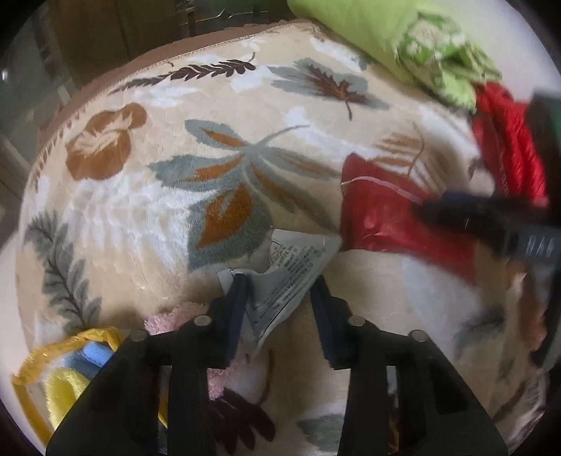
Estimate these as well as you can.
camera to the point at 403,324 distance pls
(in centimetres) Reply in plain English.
About 13.6cm from the camera.
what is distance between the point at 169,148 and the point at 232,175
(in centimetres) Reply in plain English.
I get 7.1cm.
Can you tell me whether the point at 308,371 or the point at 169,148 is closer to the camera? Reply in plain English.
That would be the point at 308,371.
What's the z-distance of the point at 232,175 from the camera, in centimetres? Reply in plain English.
16.3cm from the camera.
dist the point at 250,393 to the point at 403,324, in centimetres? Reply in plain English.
About 12.3cm apart.
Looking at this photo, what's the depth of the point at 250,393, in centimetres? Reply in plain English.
Somewhere near 11.0cm.
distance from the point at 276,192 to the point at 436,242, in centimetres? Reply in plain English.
Around 13.3cm, point to point.
